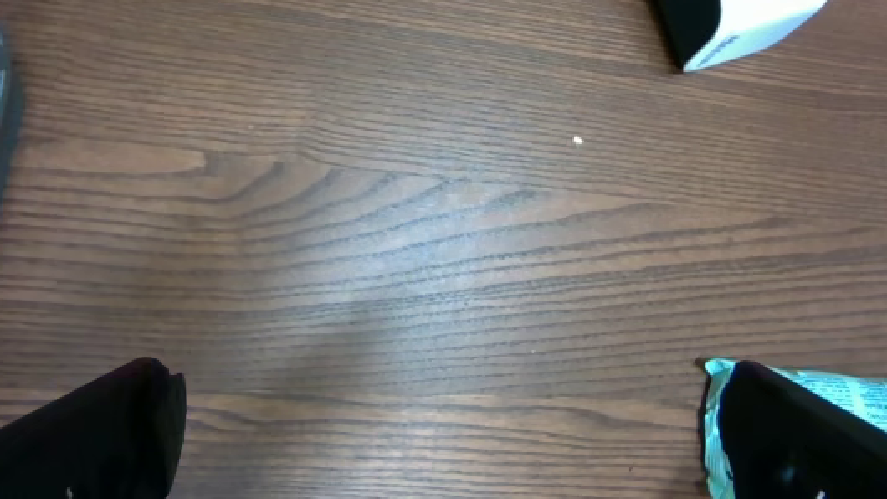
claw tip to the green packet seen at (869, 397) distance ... 14.0 inches
